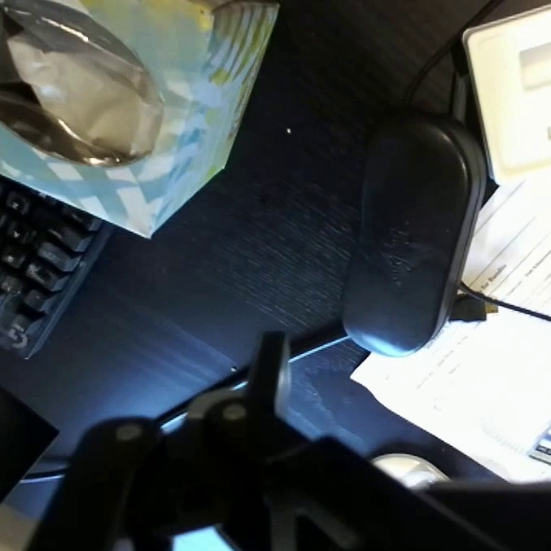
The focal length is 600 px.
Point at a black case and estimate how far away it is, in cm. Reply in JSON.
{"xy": [417, 235], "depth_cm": 37.8}
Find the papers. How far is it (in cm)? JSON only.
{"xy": [508, 375], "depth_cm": 47.5}
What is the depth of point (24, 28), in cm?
26.8
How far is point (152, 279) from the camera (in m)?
0.467
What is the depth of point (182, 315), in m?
0.482
